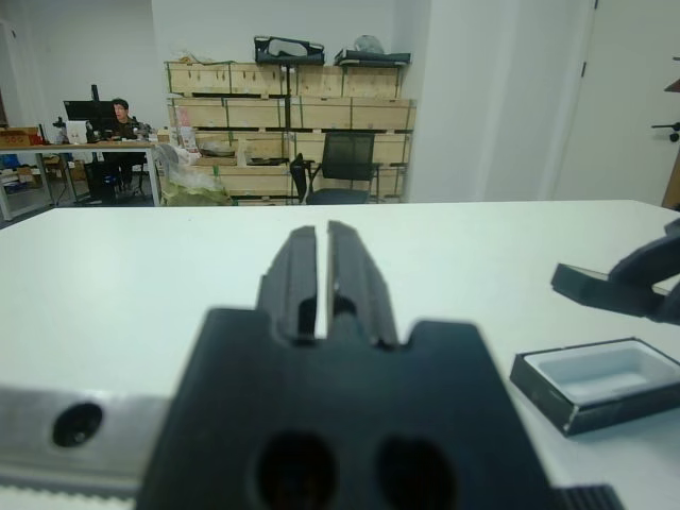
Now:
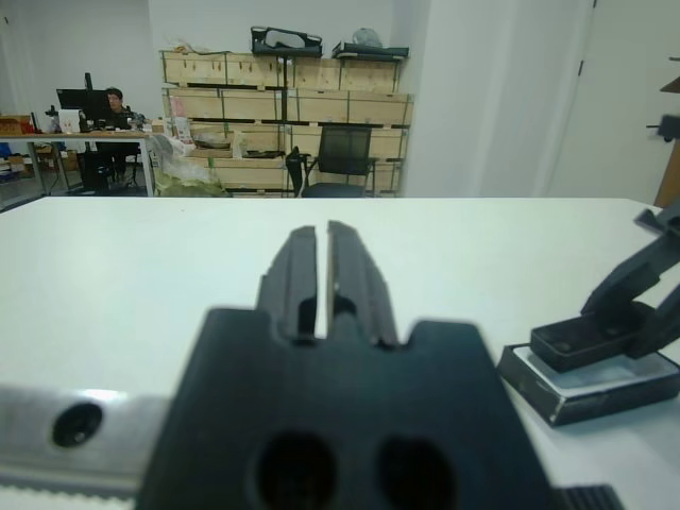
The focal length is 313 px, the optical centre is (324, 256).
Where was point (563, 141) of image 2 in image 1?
[568, 143]
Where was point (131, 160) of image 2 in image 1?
[137, 170]
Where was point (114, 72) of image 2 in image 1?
[120, 81]
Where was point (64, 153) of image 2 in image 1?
[71, 163]
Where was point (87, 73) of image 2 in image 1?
[94, 85]
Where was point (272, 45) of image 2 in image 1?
[275, 54]
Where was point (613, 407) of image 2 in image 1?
[627, 415]
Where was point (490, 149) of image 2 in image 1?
[494, 152]
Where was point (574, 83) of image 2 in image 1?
[577, 84]
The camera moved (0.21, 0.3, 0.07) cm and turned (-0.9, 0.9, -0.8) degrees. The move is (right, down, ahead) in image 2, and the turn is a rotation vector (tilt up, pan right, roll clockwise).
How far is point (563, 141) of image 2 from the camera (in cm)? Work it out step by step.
Same point in image 1: (568, 143)
Lens distortion: small
With the camera's turn undone = (568, 143) rotated by (0.9, -0.9, 0.8) degrees = (563, 142)
Shift in y = 142 - 141 = 1 px, too small to triangulate
Depth ≈ 251.4 cm
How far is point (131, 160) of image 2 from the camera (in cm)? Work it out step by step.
Same point in image 1: (137, 170)
Lens distortion: small
With the camera's turn undone = (137, 170) rotated by (0.9, -0.9, 0.8) degrees = (131, 161)
Shift in y = 161 - 160 = 1 px, too small to triangulate
Depth ≈ 296.6 cm
